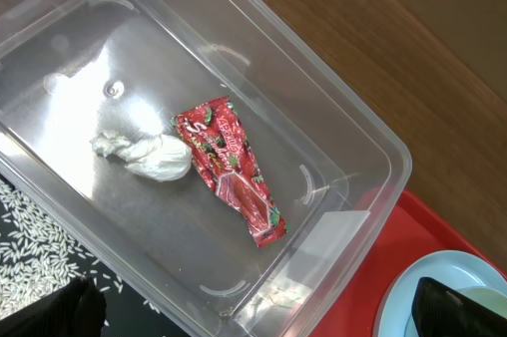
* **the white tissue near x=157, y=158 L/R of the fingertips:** left
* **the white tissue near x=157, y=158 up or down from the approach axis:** down
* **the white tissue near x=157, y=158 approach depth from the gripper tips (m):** 0.156
